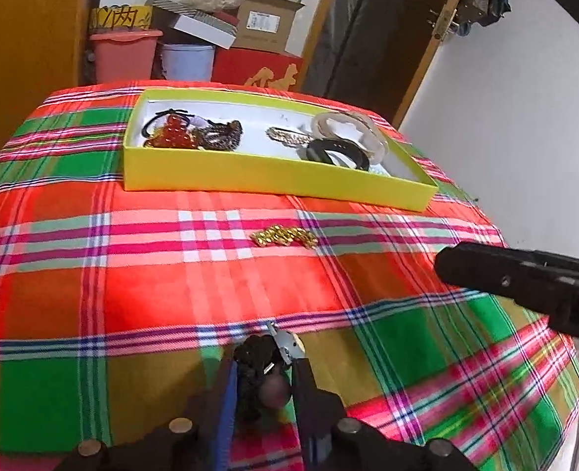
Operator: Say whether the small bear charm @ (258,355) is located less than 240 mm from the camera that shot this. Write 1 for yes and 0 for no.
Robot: 1
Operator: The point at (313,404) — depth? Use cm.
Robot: 8.4 cm.
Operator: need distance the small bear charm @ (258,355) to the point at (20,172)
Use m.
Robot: That's roughly 0.242 m.
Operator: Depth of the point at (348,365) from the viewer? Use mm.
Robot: 141 mm or so.
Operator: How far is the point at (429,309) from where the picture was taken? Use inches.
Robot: The camera is 7.5 in from the point at (429,309).
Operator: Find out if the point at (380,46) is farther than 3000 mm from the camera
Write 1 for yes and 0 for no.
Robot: 0
